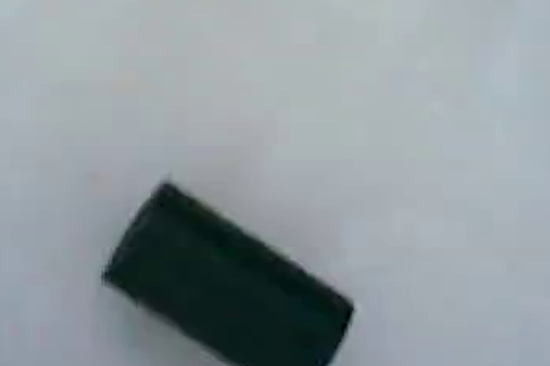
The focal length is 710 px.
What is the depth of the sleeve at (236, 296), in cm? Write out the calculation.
Actual size ≈ 7.7 cm
Endpoints: (129, 227), (333, 360)
Size in pixels = √((333 - 129)² + (360 - 227)²) = 244 px
Depth = focal length × actual size / size in pixels = 710 × 7.7 / 244 = 22.4 cm
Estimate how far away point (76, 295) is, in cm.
26.0
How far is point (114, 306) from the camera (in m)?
0.261
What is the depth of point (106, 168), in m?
0.257
